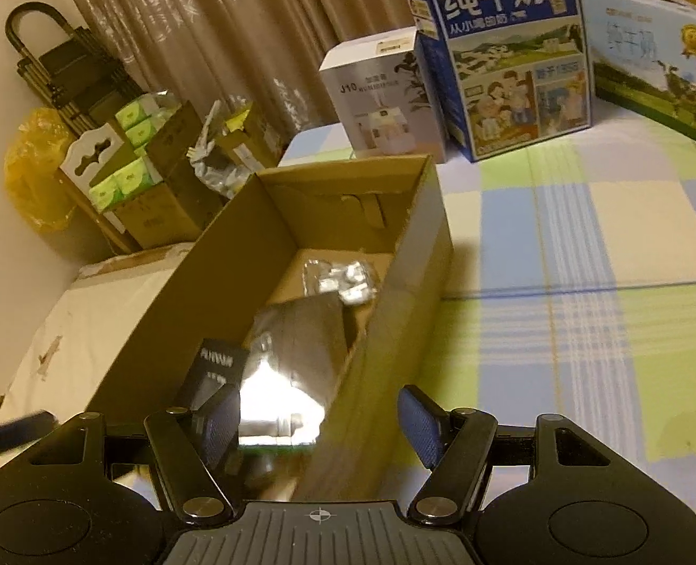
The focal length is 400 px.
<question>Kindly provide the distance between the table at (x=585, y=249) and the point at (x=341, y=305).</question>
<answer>26.8 cm</answer>
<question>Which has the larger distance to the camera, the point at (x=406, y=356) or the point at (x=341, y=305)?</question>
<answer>the point at (x=341, y=305)</answer>
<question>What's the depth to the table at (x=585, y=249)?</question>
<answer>36.9 cm</answer>
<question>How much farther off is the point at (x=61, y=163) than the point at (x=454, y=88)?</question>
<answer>61.2 cm</answer>
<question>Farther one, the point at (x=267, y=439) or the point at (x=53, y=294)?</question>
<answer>the point at (x=53, y=294)</answer>
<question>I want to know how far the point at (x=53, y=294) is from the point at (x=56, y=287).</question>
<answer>3.1 cm</answer>
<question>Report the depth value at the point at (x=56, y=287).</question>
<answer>128.2 cm</answer>
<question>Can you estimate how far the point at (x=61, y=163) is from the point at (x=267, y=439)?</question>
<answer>133.7 cm</answer>
